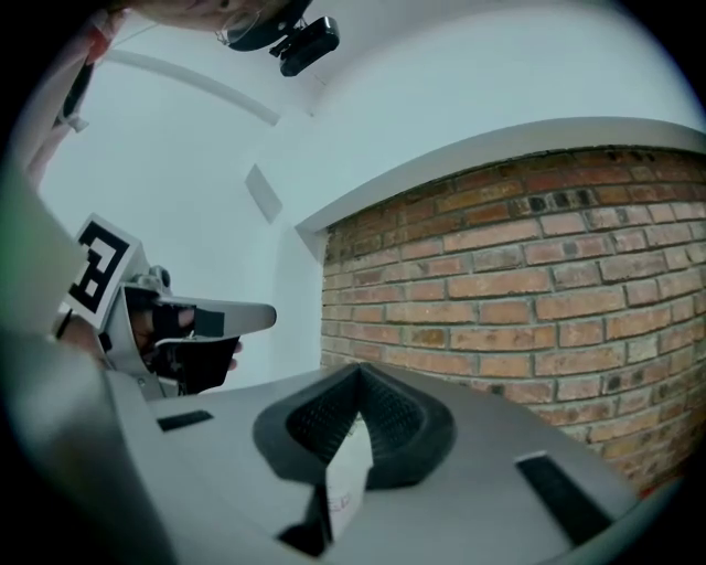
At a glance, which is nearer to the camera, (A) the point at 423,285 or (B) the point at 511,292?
(B) the point at 511,292

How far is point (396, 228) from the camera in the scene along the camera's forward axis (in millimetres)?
498

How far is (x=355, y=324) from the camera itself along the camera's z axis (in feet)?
1.753

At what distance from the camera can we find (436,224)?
0.416 metres

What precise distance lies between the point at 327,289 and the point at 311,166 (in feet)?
1.638

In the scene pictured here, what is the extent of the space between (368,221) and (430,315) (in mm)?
381

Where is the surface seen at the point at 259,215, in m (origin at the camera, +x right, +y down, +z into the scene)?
(-0.439, -0.290, 0.659)

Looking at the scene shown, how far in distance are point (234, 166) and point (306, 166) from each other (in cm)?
36.6

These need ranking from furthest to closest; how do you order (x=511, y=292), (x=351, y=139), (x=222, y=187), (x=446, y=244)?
(x=222, y=187)
(x=351, y=139)
(x=446, y=244)
(x=511, y=292)

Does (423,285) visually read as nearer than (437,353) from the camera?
No

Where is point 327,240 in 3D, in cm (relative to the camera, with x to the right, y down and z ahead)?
(-13.5, -17.9, 72.3)

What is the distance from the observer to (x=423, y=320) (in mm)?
397

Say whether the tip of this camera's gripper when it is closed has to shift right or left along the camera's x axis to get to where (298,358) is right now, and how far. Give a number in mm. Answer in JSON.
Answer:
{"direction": "left", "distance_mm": 212}

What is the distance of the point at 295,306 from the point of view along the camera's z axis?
1.948 feet

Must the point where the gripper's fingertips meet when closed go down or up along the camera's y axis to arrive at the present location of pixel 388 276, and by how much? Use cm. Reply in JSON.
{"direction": "up", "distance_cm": 6.4}

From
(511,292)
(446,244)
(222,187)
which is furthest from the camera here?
(222,187)

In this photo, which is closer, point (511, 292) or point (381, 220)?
point (511, 292)

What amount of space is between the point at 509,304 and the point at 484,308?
5.4cm

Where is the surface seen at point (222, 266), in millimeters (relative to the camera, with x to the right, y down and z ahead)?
(-513, -52, 529)

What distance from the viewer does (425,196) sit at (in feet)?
1.467

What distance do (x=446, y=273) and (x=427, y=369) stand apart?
0.241 metres

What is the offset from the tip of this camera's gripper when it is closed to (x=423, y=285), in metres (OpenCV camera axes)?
(0.177, -0.040, 0.309)

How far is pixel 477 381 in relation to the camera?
28.4 cm

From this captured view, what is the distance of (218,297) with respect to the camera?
508 millimetres

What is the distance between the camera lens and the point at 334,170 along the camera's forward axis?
0.499 meters

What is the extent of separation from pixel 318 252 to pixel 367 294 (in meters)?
0.312

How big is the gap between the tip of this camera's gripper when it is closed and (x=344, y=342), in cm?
47.4
